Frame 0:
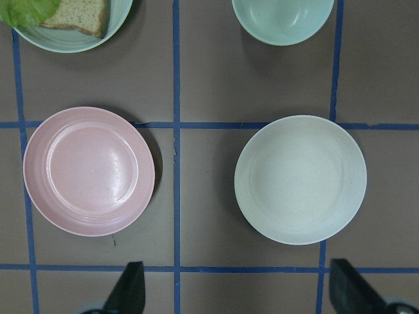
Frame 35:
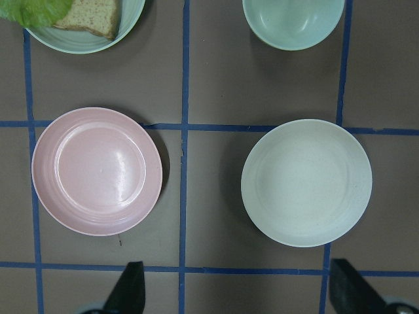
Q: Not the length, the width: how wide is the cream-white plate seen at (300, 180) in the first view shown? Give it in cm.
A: 20.2cm
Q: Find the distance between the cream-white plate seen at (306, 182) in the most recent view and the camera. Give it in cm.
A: 48.9cm
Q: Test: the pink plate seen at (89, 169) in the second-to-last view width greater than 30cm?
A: nope
